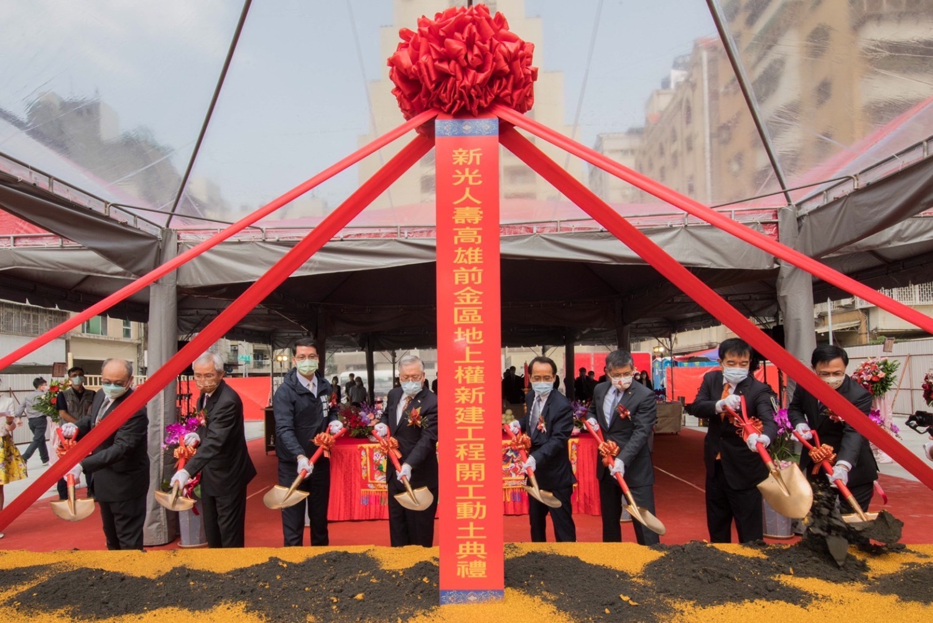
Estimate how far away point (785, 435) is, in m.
3.672
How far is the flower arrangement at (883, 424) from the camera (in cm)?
310.9
